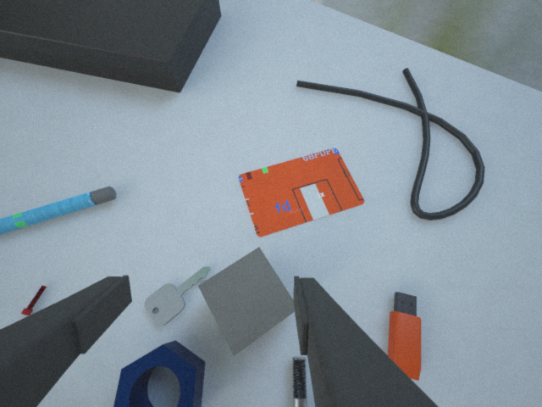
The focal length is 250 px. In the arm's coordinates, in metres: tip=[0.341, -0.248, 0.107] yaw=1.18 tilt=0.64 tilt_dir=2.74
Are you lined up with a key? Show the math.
Key: at (171, 298)
Where the gripper would land, going straight down: (225, 293)
Error right in the image ≈ -0.040 m
Error up in the image ≈ -0.001 m
Image right, in the arm's axes = (cos(yaw), sin(yaw)) = (cos(1.18), sin(1.18)) = (0.381, 0.925)
Image up, in the arm's axes = (-sin(yaw), cos(yaw)) = (-0.925, 0.381)
Move = error right × image right + error up × image up = -0.040 × (0.381, 0.925) + (-0.001) × (-0.925, 0.381) = (-0.014, -0.037) m
Goal = tip + move = (0.341, -0.248) + (-0.014, -0.037) = (0.327, -0.285) m
Distance to move = √((-0.014)² + (-0.037)²) = 0.040 m
Lined up (within 0.02 m)? 0.040 ≥ 0.02, so no
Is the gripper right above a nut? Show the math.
Nut: at (168, 358)
Where the gripper would land, going straight down: (225, 293)
Error right in the image ≈ -0.030 m
Error up in the image ≈ -0.031 m
Image right, in the arm's axes = (cos(yaw), sin(yaw)) = (cos(1.18), sin(1.18)) = (0.381, 0.925)
Image up, in the arm's axes = (-sin(yaw), cos(yaw)) = (-0.925, 0.381)
Move = error right × image right + error up × image up = -0.030 × (0.381, 0.925) + (-0.031) × (-0.925, 0.381) = (0.017, -0.040) m
Goal = tip + move = (0.341, -0.248) + (0.017, -0.040) = (0.358, -0.288) m
Distance to move = √(0.017² + (-0.040)²) = 0.043 m
Lined up (within 0.02 m)? 0.043 ≥ 0.02, so no
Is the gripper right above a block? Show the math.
Block: at (246, 299)
Where the gripper would land, going straight down: (225, 293)
Error right in the image ≈ 0.012 m
Error up in the image ≈ -0.003 m
Image right, in the arm's axes = (cos(yaw), sin(yaw)) = (cos(1.18), sin(1.18)) = (0.381, 0.925)
Image up, in the arm's axes = (-sin(yaw), cos(yaw)) = (-0.925, 0.381)
Move = error right × image right + error up × image up = 0.012 × (0.381, 0.925) + (-0.003) × (-0.925, 0.381) = (0.007, 0.010) m
Goal = tip + move = (0.341, -0.248) + (0.007, 0.010) = (0.348, -0.238) m
Distance to move = √(0.007² + 0.010²) = 0.012 m
Lined up (within 0.02 m)? 0.012 < 0.02, so yes
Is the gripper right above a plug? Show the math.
Plug: at (405, 335)
Where the gripper would land, going straight down: (225, 293)
Error right in the image ≈ 0.102 m
Error up in the image ≈ -0.020 m
Image right, in the arm's axes = (cos(yaw), sin(yaw)) = (cos(1.18), sin(1.18)) = (0.381, 0.925)
Image up, in the arm's axes = (-sin(yaw), cos(yaw)) = (-0.925, 0.381)
Move = error right × image right + error up × image up = 0.102 × (0.381, 0.925) + (-0.020) × (-0.925, 0.381) = (0.057, 0.087) m
Goal = tip + move = (0.341, -0.248) + (0.057, 0.087) = (0.398, -0.161) m
Distance to move = √(0.057² + 0.087²) = 0.104 m
Lined up (within 0.02 m)? 0.104 ≥ 0.02, so no
